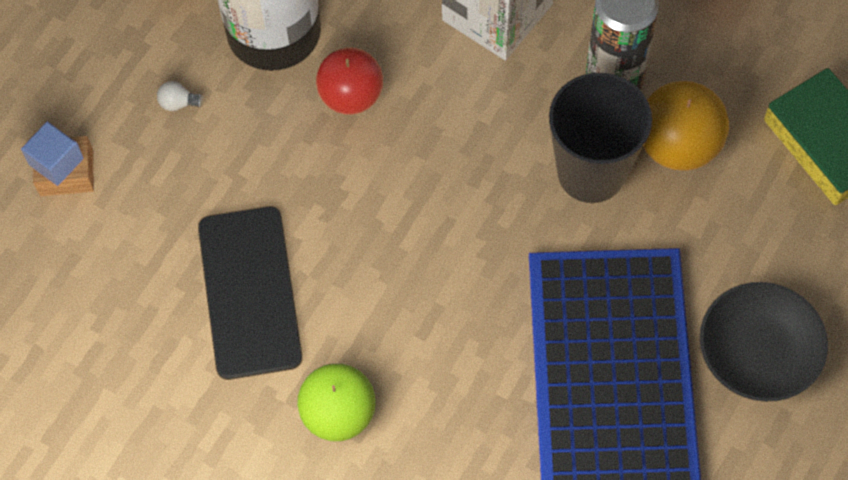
**Question:** Looking at this photo, what's the depth of the bowl seen at (763, 341) in meters? Digits only.
**Answer:** 1.50

**Question:** I need to know if the sponge seen at (816, 130) is closer than 3.7 m to the camera. Yes or no?
**Answer:** yes

**Question:** Please verify whether the lens is less than 2 m from the phone seen at (249, 293). Yes or no?
**Answer:** yes

